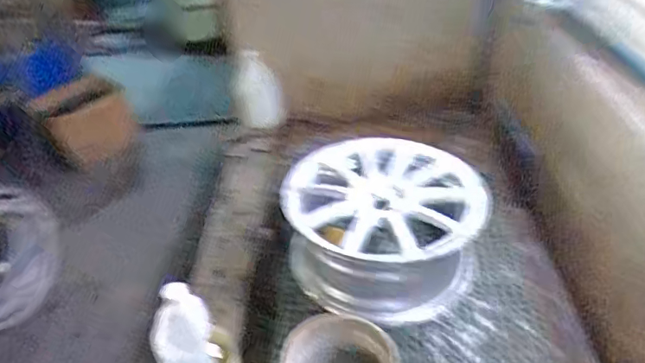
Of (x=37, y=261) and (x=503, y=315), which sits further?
(x=37, y=261)

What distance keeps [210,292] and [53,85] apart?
1.237 meters

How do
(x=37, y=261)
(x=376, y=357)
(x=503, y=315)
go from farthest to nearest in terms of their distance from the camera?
(x=37, y=261), (x=503, y=315), (x=376, y=357)

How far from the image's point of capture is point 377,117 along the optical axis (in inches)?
88.31

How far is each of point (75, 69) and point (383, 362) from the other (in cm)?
172.3

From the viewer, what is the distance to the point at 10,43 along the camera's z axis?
6.052 ft

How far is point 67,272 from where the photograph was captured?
5.206 ft

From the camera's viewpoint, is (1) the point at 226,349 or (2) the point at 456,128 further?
(2) the point at 456,128

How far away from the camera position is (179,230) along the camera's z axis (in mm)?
1787

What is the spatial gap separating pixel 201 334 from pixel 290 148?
113.6 cm

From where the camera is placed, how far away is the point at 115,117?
1.912m

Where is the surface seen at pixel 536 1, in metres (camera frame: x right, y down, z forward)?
(0.323, -0.272, 0.733)

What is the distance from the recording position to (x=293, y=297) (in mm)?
1269

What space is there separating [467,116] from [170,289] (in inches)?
46.90

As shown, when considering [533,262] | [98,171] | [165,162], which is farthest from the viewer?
[165,162]

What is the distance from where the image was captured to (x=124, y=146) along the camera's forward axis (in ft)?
6.420

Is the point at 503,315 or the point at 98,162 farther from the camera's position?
the point at 98,162

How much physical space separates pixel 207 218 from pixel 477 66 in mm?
1042

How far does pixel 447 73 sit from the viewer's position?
146.3 centimetres

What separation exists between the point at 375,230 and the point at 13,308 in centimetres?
117.2

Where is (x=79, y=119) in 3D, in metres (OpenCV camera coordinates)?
(-0.958, -0.243, 1.914)

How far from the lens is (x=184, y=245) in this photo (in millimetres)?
1724

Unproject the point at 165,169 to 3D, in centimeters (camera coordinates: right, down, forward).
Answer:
(-65.3, -4.9, 202.5)
